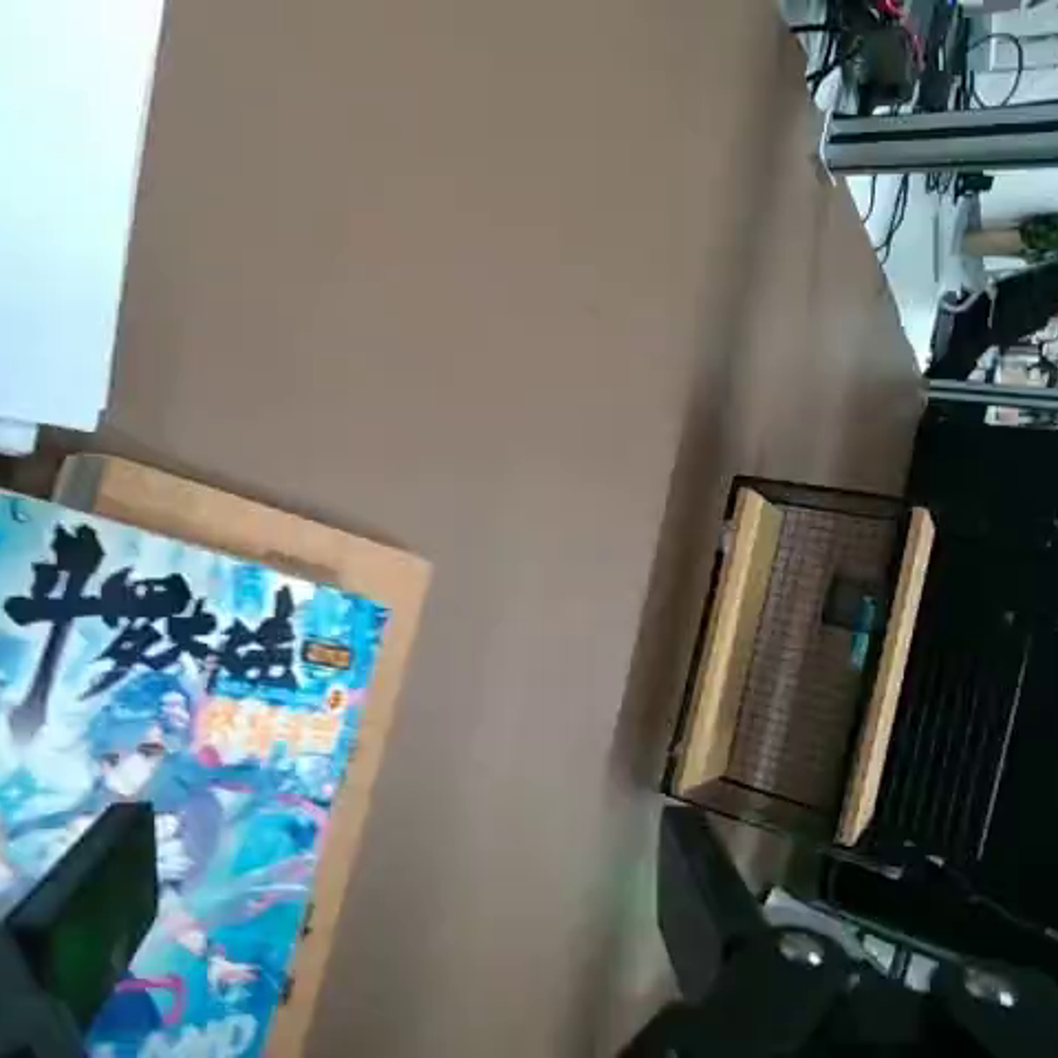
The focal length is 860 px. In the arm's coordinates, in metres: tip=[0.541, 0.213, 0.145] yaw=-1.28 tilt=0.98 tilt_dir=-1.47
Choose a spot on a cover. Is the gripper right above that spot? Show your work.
Cover: pixel (111, 728)
Where the gripper would land: (80, 675)
Offset right in the picture ≈ 0.006 m
Offset up in the picture ≈ -0.018 m
Picture right, in the arm's axes = (cos(yaw), sin(yaw)) = (cos(-1.28), sin(-1.28)) = (0.287, -0.958)
Picture up, in the arm's axes = (-sin(yaw), cos(yaw)) = (0.958, 0.287)
Move = offset right × picture right + offset up × picture up = 0.006 × (0.287, -0.958) + (-0.018) × (0.958, 0.287) = (-0.016, -0.011) m
New position = tip + move = (0.541, 0.213) + (-0.016, -0.011) = (0.525, 0.202) m
Distance to move = √((-0.016)² + (-0.011)²) = 0.019 m
Lined up (within 0.02 m)? 0.019 < 0.02, so yes
